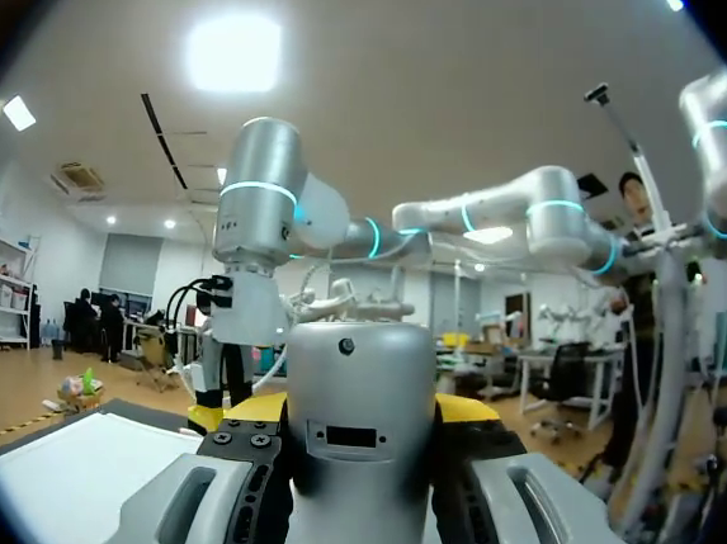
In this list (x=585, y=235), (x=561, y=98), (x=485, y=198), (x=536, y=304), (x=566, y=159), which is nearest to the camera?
(x=585, y=235)

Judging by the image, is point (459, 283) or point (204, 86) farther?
point (459, 283)

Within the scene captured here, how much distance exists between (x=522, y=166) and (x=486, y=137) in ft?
2.01

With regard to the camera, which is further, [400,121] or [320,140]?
[320,140]

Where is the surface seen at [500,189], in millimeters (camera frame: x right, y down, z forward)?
(288, -176, 497)

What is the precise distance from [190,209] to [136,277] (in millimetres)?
2040

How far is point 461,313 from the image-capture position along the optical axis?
466.9 cm

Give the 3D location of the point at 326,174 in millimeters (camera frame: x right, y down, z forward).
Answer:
(-407, -1082, 2823)

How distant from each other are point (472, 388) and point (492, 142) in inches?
126.79

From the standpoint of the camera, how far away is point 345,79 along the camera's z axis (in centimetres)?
155.3

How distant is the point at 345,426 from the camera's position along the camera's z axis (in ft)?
0.22

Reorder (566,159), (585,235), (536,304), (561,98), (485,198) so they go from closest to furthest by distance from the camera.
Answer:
(585,235) → (485,198) → (561,98) → (566,159) → (536,304)

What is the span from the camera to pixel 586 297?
267.3cm

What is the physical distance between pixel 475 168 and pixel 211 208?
11.383 feet

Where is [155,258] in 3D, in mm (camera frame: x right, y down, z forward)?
(-3972, -304, 4009)

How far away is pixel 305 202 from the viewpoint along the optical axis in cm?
34.8

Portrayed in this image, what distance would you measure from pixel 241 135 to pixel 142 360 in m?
4.05

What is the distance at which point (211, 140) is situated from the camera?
82.29 inches

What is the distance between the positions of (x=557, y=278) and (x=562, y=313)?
1614 mm

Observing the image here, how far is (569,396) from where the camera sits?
178.8cm

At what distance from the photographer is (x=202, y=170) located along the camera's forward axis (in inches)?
101.10

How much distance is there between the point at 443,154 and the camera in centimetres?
231.4

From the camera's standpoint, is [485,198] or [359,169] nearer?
[485,198]
